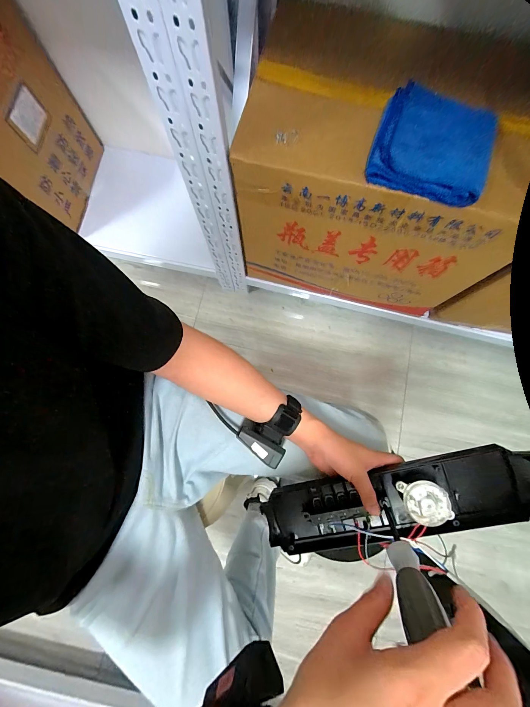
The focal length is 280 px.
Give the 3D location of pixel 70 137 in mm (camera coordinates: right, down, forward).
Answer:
(-667, -740, 945)

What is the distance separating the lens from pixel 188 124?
1.463 feet

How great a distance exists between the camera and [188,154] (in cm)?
50.0

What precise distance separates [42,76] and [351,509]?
1379 mm

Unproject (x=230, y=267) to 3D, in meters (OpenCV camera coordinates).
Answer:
(-0.113, -0.280, 0.898)

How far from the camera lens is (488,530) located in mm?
1041

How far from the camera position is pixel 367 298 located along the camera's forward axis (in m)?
0.856

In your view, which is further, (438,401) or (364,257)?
(438,401)

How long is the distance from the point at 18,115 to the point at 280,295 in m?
0.891

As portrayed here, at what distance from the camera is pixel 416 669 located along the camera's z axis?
156 mm

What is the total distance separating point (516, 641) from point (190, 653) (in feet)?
1.340

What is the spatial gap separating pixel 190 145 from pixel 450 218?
47.6 centimetres

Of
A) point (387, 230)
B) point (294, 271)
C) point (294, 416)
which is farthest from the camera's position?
point (294, 271)

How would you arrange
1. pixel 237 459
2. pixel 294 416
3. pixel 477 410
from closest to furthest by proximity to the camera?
pixel 294 416
pixel 237 459
pixel 477 410

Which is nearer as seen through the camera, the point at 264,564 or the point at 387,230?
the point at 387,230

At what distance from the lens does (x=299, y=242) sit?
0.675m

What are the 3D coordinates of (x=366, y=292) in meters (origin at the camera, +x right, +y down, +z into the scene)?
(0.302, -0.183, 0.821)

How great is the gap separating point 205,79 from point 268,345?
0.760 meters

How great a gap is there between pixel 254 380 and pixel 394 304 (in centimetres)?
65.4

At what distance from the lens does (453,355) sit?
1.035m

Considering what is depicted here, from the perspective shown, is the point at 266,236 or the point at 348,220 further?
the point at 266,236

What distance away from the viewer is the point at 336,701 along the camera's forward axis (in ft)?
0.511

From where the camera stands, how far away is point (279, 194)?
0.533 meters
